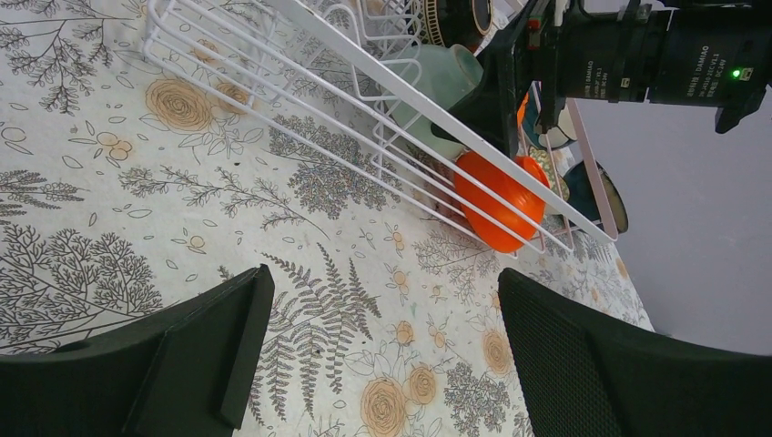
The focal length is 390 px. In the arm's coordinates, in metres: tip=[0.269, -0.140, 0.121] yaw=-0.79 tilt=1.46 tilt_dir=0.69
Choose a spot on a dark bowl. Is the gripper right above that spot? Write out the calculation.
Dark bowl: at (457, 18)
Where the gripper would land: (256, 335)
Error right in the picture ≈ 0.112 m
Error up in the picture ≈ 0.318 m
Picture right, in the arm's axes = (cos(yaw), sin(yaw)) = (cos(-0.79), sin(-0.79)) = (0.704, -0.710)
Picture up, in the arm's axes = (-sin(yaw), cos(yaw)) = (0.710, 0.704)
Move = error right * picture right + error up * picture up = 0.112 * (0.704, -0.710) + 0.318 * (0.710, 0.704) = (0.305, 0.144) m
Target = tip + move = (0.269, -0.140) + (0.305, 0.144) = (0.574, 0.004) m
Length of the move = sqrt(0.305^2 + 0.144^2) = 0.337 m
Lined up (within 0.02 m)? 0.337 >= 0.02, so no
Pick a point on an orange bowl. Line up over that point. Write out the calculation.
Orange bowl: at (512, 222)
Where the gripper would land: (256, 335)
Error right in the picture ≈ 0.202 m
Error up in the picture ≈ 0.128 m
Picture right, in the arm's axes = (cos(yaw), sin(yaw)) = (cos(-0.79), sin(-0.79)) = (0.704, -0.710)
Picture up, in the arm's axes = (-sin(yaw), cos(yaw)) = (0.710, 0.704)
Move = error right * picture right + error up * picture up = 0.202 * (0.704, -0.710) + 0.128 * (0.710, 0.704) = (0.233, -0.053) m
Target = tip + move = (0.269, -0.140) + (0.233, -0.053) = (0.502, -0.193) m
Length of the move = sqrt(0.233^2 + (-0.053)^2) = 0.239 m
Lined up already (within 0.02 m)? 0.239 >= 0.02, so no
